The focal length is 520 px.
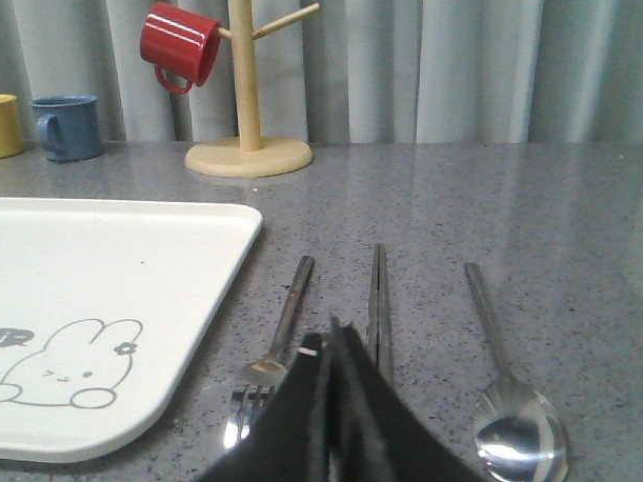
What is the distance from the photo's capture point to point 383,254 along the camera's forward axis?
1.248 ft

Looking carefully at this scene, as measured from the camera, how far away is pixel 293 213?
463 millimetres

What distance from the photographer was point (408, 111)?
679 millimetres

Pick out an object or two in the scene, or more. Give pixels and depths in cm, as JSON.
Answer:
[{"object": "shiny metal fork", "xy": [273, 352], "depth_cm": 27.5}]

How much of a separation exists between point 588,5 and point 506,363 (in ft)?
1.751

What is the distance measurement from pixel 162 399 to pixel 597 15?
2.103 feet

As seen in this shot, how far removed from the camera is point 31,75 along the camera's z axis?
0.691 meters

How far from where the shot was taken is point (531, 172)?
0.562m

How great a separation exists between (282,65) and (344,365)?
61.3cm

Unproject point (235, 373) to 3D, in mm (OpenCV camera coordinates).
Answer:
(-43, 66, 262)

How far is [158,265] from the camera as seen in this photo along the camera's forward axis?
14.52 inches

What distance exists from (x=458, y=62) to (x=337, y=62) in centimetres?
15.2

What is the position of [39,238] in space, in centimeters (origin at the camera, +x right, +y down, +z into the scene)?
(-22.3, -0.2, 41.3)

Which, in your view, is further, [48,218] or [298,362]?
[48,218]

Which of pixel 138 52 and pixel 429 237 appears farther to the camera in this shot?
pixel 138 52

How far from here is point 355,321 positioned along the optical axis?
301mm

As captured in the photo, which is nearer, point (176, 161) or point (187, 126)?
point (176, 161)

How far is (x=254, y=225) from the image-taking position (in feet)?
1.387
